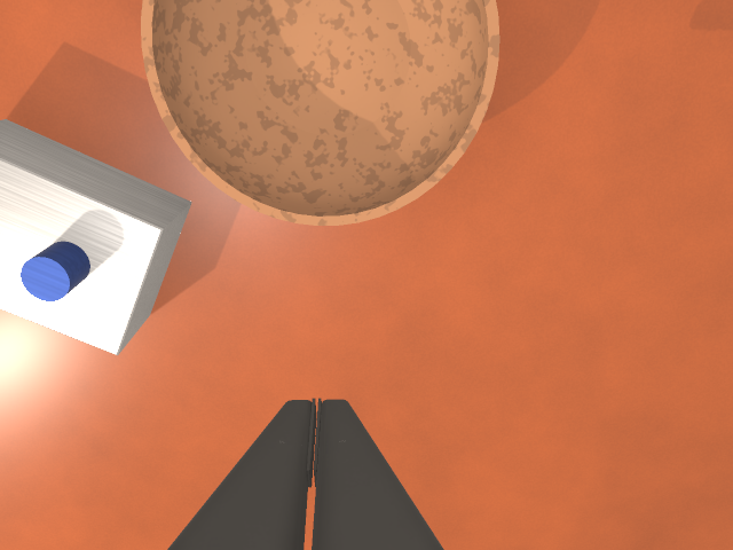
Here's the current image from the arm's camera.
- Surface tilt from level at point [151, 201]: 90 degrees
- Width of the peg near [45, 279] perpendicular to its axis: 1.4 cm
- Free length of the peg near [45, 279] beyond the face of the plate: 1.4 cm
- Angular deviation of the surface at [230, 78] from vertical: 57 degrees
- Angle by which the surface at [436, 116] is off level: 48 degrees
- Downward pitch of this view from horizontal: 67 degrees
